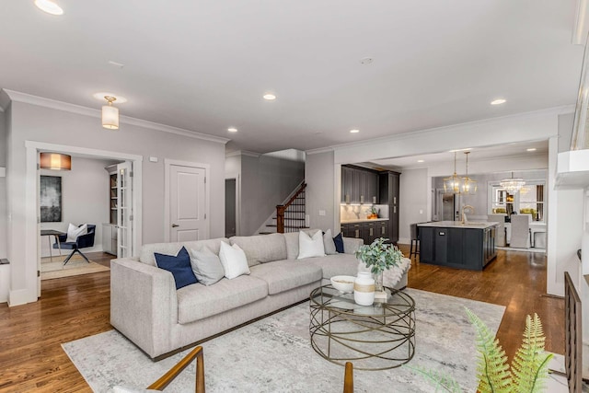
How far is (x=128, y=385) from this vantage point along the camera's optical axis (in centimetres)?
221

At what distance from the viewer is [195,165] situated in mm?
5828

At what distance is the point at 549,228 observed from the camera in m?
4.31

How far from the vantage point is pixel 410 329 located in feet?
9.08

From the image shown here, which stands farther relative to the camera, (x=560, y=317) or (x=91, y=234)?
(x=91, y=234)

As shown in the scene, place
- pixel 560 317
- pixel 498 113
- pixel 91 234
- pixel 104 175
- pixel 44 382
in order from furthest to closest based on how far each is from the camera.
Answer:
pixel 104 175, pixel 91 234, pixel 498 113, pixel 560 317, pixel 44 382

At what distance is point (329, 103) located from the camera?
414 cm

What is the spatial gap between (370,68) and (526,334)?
2803mm

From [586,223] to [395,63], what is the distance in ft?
6.49

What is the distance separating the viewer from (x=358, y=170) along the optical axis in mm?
8625

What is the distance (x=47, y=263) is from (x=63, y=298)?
3179 millimetres

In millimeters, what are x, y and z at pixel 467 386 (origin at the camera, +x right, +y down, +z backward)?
(1255, 1371, -2230)

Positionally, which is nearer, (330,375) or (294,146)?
(330,375)

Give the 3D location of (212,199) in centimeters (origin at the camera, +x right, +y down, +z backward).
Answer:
(-163, 5, -611)

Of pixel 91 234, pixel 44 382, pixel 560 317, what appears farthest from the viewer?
pixel 91 234

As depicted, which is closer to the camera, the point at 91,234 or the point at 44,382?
the point at 44,382

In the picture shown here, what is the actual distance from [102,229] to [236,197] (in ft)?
12.0

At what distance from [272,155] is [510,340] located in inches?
271

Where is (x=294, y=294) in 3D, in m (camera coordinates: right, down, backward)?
(-0.01, 1.21, -3.79)

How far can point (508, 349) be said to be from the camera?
109 inches

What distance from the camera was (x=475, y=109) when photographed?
14.1ft

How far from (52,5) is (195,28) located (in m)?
0.95

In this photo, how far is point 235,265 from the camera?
3453 millimetres
